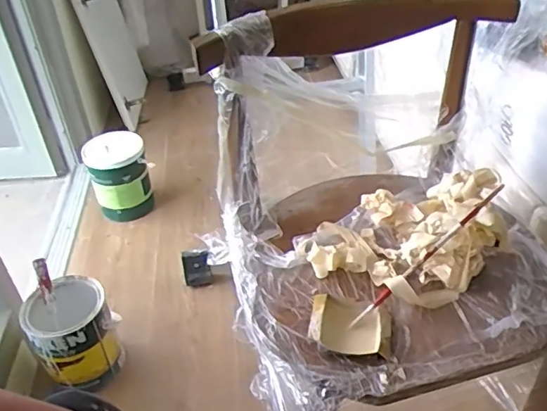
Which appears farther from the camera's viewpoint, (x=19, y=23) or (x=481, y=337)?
(x=19, y=23)

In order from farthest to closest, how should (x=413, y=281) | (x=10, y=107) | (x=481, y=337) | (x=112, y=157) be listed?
(x=10, y=107) > (x=112, y=157) > (x=413, y=281) > (x=481, y=337)

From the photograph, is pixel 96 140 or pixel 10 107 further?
pixel 10 107

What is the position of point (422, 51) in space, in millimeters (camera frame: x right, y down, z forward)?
(436, -450, 1533)

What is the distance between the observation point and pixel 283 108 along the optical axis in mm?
801

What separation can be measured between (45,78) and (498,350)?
1.662 meters

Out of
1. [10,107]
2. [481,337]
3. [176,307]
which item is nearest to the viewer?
[481,337]

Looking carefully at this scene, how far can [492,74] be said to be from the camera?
2.994 feet

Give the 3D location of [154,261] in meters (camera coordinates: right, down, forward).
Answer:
(-0.322, 0.151, 1.420)

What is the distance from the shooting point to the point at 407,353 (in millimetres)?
666

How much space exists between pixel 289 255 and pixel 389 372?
0.741 ft

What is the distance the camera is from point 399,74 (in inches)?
62.84

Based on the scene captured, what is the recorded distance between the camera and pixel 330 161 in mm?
955

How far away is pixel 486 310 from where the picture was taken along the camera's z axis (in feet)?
2.315

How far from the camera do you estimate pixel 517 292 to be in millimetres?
717

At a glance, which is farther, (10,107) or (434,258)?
(10,107)

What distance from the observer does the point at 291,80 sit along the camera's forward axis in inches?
31.54

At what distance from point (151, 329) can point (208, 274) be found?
0.192 metres

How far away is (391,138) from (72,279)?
736 millimetres

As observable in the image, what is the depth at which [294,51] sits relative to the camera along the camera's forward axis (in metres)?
0.758

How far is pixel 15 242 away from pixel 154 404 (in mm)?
990

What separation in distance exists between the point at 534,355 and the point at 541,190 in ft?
1.233

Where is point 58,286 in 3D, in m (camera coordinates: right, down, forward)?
(-0.468, 0.175, 1.140)
